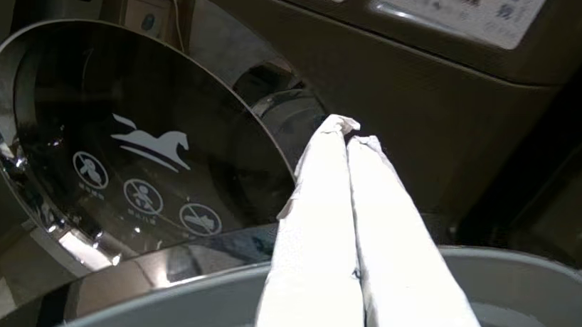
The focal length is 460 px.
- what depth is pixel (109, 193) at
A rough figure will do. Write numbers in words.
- Fifty-eight centimetres
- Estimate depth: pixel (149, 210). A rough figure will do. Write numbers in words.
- Fifty-seven centimetres
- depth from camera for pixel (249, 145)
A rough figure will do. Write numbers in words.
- Forty-four centimetres
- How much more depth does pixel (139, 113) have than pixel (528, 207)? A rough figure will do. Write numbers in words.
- Eight centimetres
